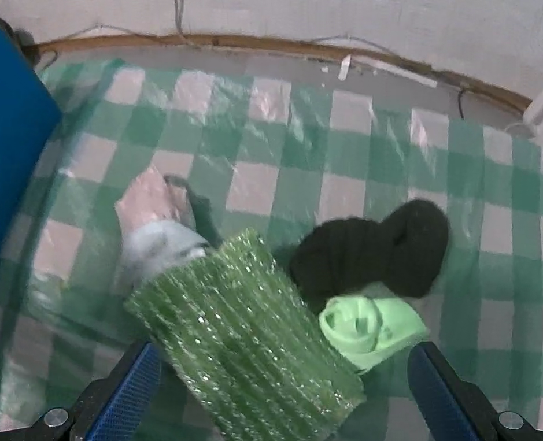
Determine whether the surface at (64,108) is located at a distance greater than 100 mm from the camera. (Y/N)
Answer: Y
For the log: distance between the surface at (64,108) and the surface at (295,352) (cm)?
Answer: 28.3
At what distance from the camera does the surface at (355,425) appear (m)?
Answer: 0.182
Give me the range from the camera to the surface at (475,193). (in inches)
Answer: 9.1
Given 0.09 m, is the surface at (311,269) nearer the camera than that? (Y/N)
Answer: N
